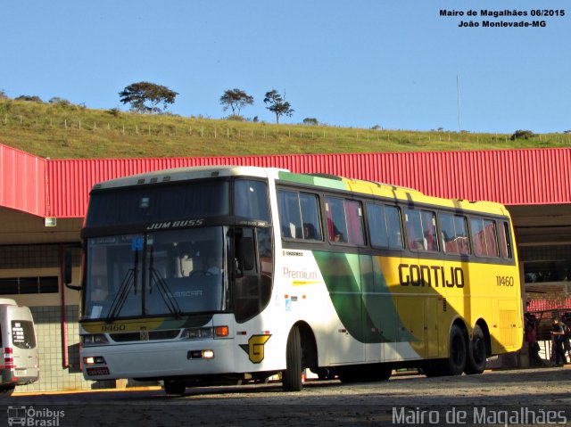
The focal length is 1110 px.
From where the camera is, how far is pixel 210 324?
1501cm

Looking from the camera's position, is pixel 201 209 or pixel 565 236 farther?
pixel 565 236

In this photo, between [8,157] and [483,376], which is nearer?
[483,376]

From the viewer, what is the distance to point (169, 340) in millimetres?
15195

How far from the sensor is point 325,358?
55.9 ft

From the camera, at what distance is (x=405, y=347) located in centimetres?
1986

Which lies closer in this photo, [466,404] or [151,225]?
[466,404]

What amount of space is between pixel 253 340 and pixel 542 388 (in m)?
4.07

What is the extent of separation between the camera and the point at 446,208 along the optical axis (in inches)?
875

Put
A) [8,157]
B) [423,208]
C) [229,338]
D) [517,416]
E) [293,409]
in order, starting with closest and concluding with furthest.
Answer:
1. [517,416]
2. [293,409]
3. [229,338]
4. [423,208]
5. [8,157]

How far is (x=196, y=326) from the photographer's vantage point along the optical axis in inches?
593

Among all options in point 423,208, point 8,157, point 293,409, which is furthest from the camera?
point 8,157

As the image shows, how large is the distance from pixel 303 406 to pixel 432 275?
8.64m

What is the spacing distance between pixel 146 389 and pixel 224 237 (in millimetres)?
11338

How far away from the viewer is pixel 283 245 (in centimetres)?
1602

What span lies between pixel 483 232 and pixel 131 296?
1028cm

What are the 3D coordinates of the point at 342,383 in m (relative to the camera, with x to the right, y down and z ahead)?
(1.05, 3.16, 20.58)

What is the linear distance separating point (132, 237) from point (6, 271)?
19.4 meters

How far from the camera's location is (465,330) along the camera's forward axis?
2234 cm

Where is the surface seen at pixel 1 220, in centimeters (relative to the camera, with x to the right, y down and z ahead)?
(-760, 19, 2964)

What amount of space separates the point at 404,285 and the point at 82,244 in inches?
255

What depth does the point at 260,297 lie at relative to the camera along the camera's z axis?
15.4 meters

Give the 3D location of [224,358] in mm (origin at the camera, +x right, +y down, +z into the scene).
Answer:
(-823, 1958, 14930)
